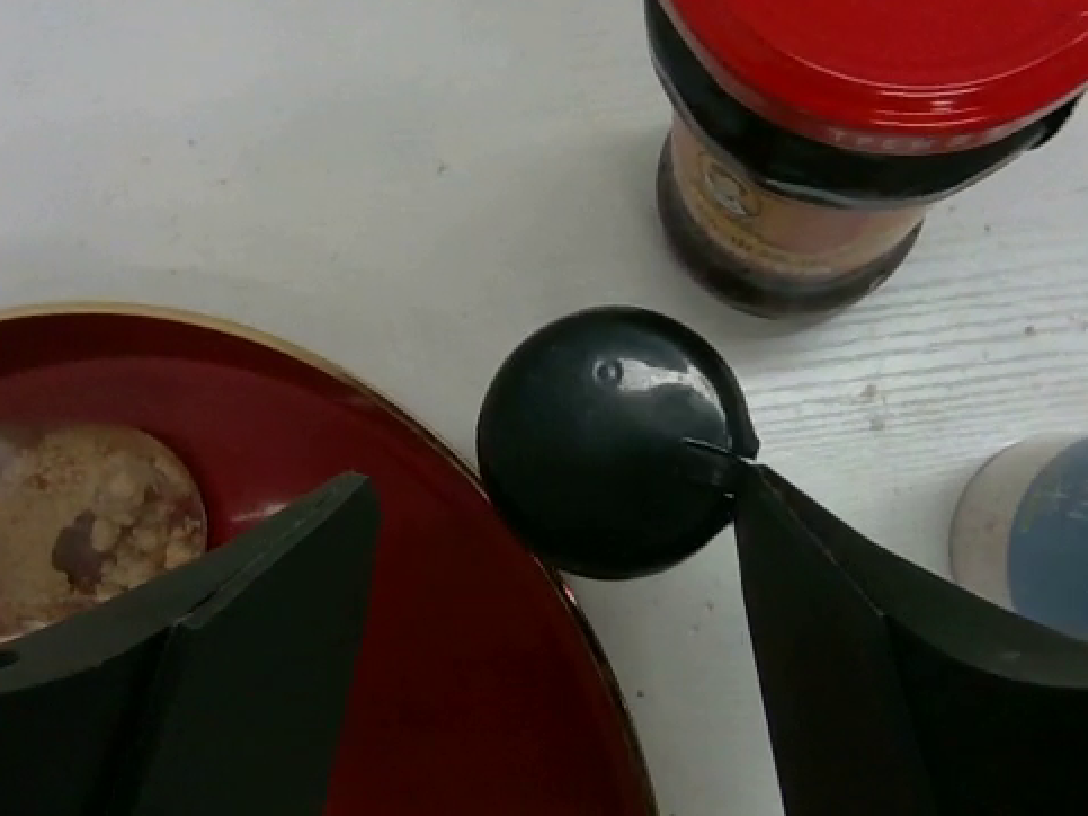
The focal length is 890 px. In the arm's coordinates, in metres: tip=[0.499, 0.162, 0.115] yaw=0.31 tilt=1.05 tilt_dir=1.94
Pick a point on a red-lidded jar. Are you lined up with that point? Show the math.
Red-lidded jar: pixel (886, 7)
Going straight down, the gripper lands at: (553, 490)
Error right in the image: about 0.049 m
Error up in the image: about 0.054 m
Image right, in the arm's axes = (cos(yaw), sin(yaw)) = (cos(0.31), sin(0.31)) = (0.952, 0.305)
Image up, in the arm's axes = (-sin(yaw), cos(yaw)) = (-0.305, 0.952)
Move = error right * image right + error up * image up = 0.049 * (0.952, 0.305) + 0.054 * (-0.305, 0.952) = (0.030, 0.066) m
Target = tip + move = (0.499, 0.162) + (0.030, 0.066) = (0.529, 0.228) m
Distance to move = sqrt(0.030^2 + 0.066^2) = 0.072 m
Lined up (within 0.02 m)? 0.072 >= 0.02, so no
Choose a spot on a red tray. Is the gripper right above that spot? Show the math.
Red tray: pixel (492, 785)
Going straight down, the gripper lands at: (553, 490)
Error right in the image: about -0.029 m
Error up in the image: about -0.070 m
Image right, in the arm's axes = (cos(yaw), sin(yaw)) = (cos(0.31), sin(0.31)) = (0.952, 0.305)
Image up, in the arm's axes = (-sin(yaw), cos(yaw)) = (-0.305, 0.952)
Move = error right * image right + error up * image up = -0.029 * (0.952, 0.305) + (-0.070) * (-0.305, 0.952) = (-0.006, -0.075) m
Target = tip + move = (0.499, 0.162) + (-0.006, -0.075) = (0.493, 0.087) m
Distance to move = sqrt((-0.006)^2 + (-0.075)^2) = 0.075 m
Lined up (within 0.02 m)? 0.075 >= 0.02, so no
